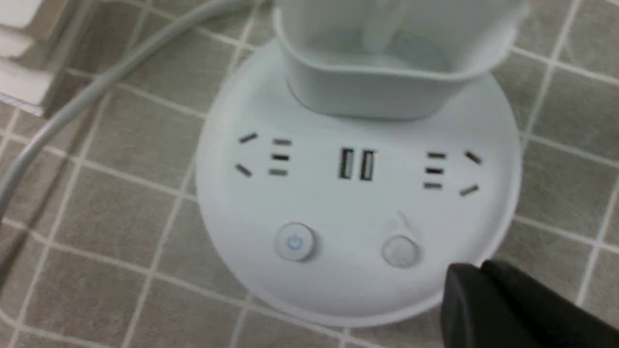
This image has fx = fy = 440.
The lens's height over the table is 0.20 metres.
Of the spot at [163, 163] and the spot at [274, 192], the spot at [163, 163] is lower.
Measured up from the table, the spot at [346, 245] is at 0.03 metres.
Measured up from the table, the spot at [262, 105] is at 0.03 metres.
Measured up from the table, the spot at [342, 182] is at 0.03 metres.
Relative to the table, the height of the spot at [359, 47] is 0.03 metres.
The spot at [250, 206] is 0.03 metres above the table.
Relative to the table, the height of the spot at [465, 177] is 0.03 metres.
